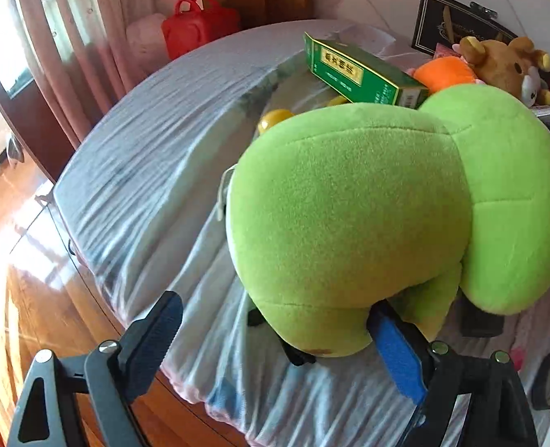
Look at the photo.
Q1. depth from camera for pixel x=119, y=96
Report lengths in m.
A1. 1.039 m

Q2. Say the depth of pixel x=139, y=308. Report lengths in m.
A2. 0.149 m

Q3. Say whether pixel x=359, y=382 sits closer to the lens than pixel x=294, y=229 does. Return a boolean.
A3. false

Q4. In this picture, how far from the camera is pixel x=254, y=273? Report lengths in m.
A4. 0.102 m

